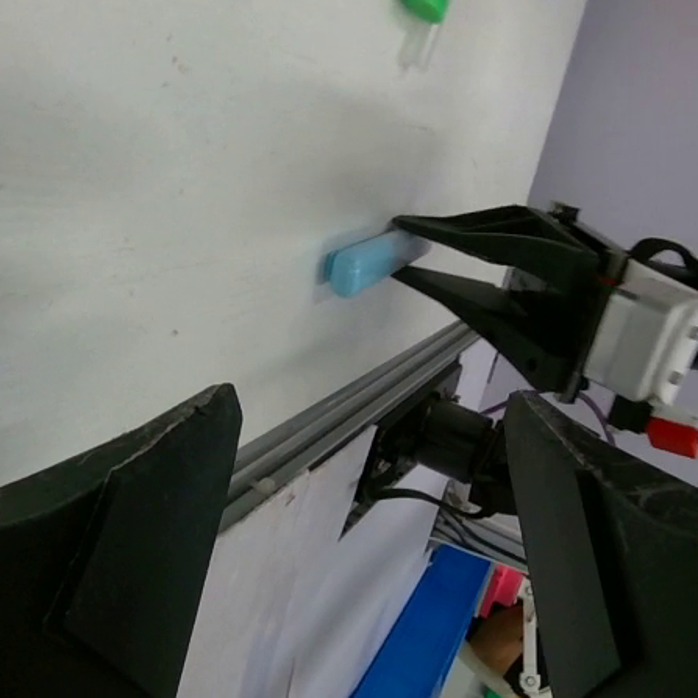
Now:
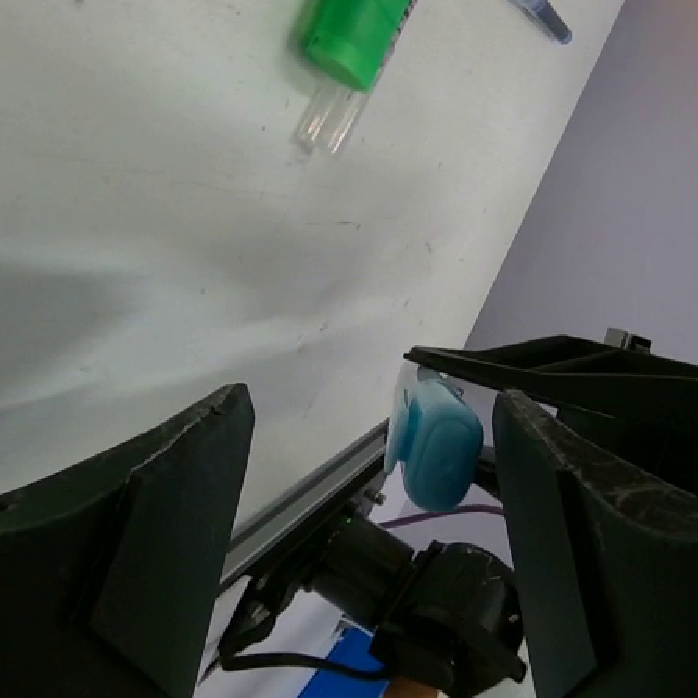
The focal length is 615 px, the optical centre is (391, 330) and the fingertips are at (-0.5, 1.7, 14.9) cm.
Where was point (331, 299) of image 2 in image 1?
[414, 191]
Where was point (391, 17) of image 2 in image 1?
out of view
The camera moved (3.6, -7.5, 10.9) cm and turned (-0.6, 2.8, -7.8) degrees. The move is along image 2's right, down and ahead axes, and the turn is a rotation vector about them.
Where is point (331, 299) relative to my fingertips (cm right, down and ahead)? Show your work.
In image 1: (414, 191)
Lens distortion: small
With the camera's turn undone = (414, 191) rotated by (0.6, -2.8, 7.8) degrees = (403, 187)
Parallax in y = 187 - 299 = -112 px
Pixels from centre = 187 - 330 = -143 px
Depth = (focal length * move down - pixels from centre * move ahead) / parallax = (615 * (-7.5) - (-143) * 10.9) / (-112) = (-4612.5 - (-1558.7)) / (-112) = -3053.8 / (-112) = 27.3 cm
Right of the camera = (x - centre x) * depth / focal length = (331 - 391) * 27.3 / 615 = -2.7 cm
Down from the camera = (y - centre y) * depth / focal length = (299 - 330) * 27.3 / 615 = -1.4 cm
From the fingertips = (right, down, depth) - fingertips = (-2.7, -1.4, 27.3) - (-0.5, 1.7, 14.9) = (-2.2, -3.1, 12.4) cm
Between the fingers? no
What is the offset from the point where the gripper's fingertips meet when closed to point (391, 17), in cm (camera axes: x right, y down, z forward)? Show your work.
In image 1: out of view, so can't triangulate
Estimated depth ~ 16.8 cm
Right of the camera = (x - centre x) * depth / focal length = (391 - 391) * 16.8 / 615 = 0.0 cm
Down from the camera = (y - centre y) * depth / focal length = (17 - 330) * 16.8 / 615 = -8.6 cm
From the fingertips = (right, down, depth) - fingertips = (0.0, -8.6, 16.8) - (-0.5, 1.7, 14.9) = (0.5, -10.3, 1.9) cm
Between the fingers? no
